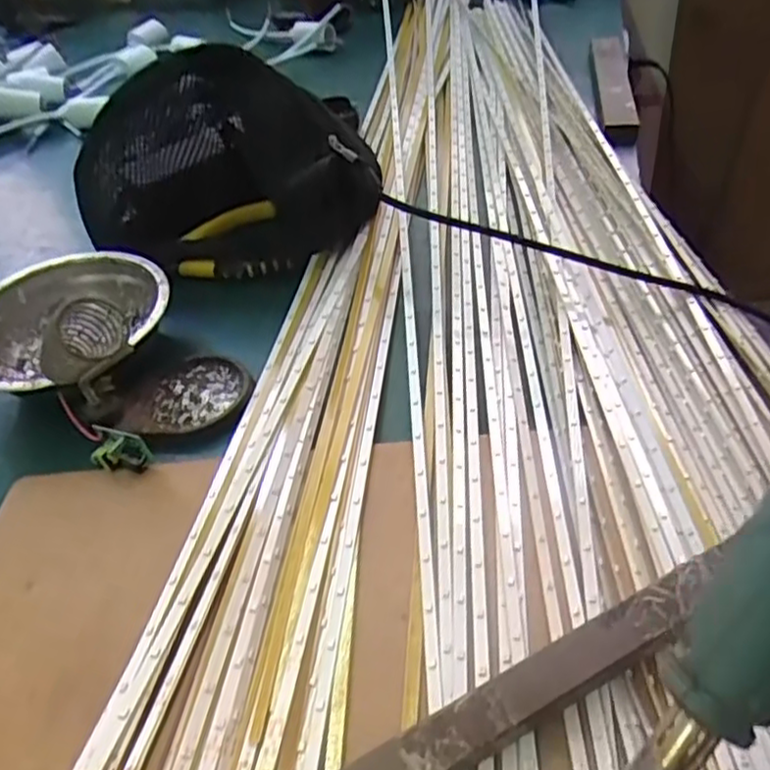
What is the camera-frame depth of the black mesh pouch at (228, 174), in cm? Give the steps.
Edges: (74, 168), (381, 168)
Real size parallel to the image plane ≈ 21.1 cm
Apparent size = 381 - 74 = 307 px
Focal length ≈ 670 px
Distance = focal length * real size / apparent size = 670 * 21.1 / 307 = 46.0 cm
